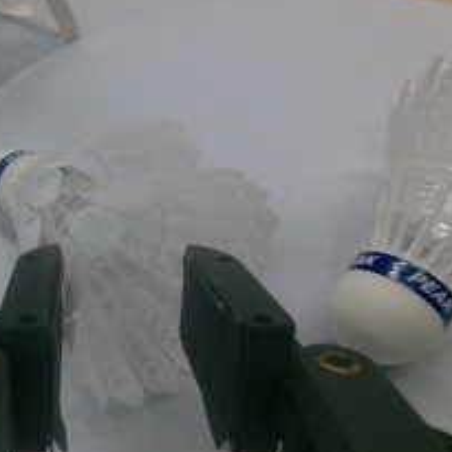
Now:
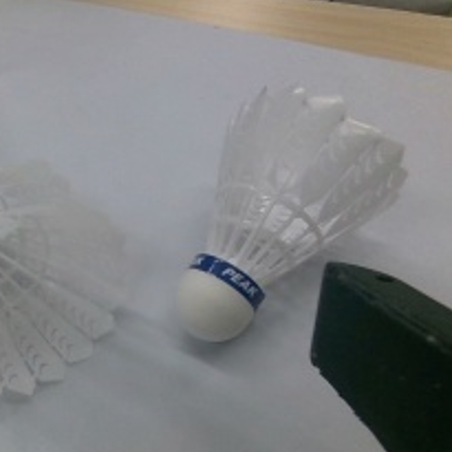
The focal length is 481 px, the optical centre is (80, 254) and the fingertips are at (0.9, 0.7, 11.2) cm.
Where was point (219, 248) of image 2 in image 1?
[397, 245]
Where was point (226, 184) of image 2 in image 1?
[409, 163]
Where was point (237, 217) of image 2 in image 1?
[429, 207]
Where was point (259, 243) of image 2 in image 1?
out of view
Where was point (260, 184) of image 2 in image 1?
out of view
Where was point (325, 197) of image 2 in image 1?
out of view
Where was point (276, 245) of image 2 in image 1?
out of view
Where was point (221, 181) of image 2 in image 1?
[397, 161]
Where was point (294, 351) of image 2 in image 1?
out of view
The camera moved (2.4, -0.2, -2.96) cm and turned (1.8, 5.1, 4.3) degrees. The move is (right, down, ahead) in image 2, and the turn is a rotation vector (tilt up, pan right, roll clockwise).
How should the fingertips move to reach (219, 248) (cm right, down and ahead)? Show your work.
Match in image 1: (397, 245)
Lens distortion: small
Without the rotation = (397, 245) rotated by (-1.8, -5.1, -4.3) degrees = (338, 239)
Parallax in x = 338 - 219 = 119 px
Pixels from centre = 338 - 80 = 258 px
Depth = (focal length * move right - pixels from centre * move ahead) / parallax = (481 * 2.4 - 258 * (-2.96)) / 119 = (1154.4 - (-763.68)) / 119 = 1918.08 / 119 = 16.1 cm
Right of the camera = (x - centre x) * depth / focal length = (219 - 80) * 16.1 / 481 = 4.7 cm
Down from the camera = (y - centre y) * depth / focal length = (248 - 254) * 16.1 / 481 = -0.2 cm
From the fingertips = (right, down, depth) - fingertips = (4.7, -0.2, 16.1) - (0.9, 0.7, 11.2) = (3.8, -0.9, 4.9) cm
If I closed now, would that point be between the fingertips? no
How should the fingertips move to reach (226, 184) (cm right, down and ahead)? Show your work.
Match in image 1: (409, 163)
Lens distortion: small
Without the rotation = (409, 163) rotated by (-1.8, -5.1, -4.3) degrees = (341, 162)
Parallax in x = 341 - 226 = 115 px
Pixels from centre = 341 - 80 = 261 px
Depth = (focal length * move right - pixels from centre * move ahead) / parallax = (481 * 2.4 - 261 * (-2.96)) / 115 = (1154.4 - (-772.56)) / 115 = 1926.96 / 115 = 16.8 cm
Right of the camera = (x - centre x) * depth / focal length = (226 - 80) * 16.8 / 481 = 5.1 cm
Down from the camera = (y - centre y) * depth / focal length = (184 - 254) * 16.8 / 481 = -2.4 cm
From the fingertips = (right, down, depth) - fingertips = (5.1, -2.4, 16.8) - (0.9, 0.7, 11.2) = (4.2, -3.1, 5.6) cm
If I closed now, would that point be between the fingertips? no
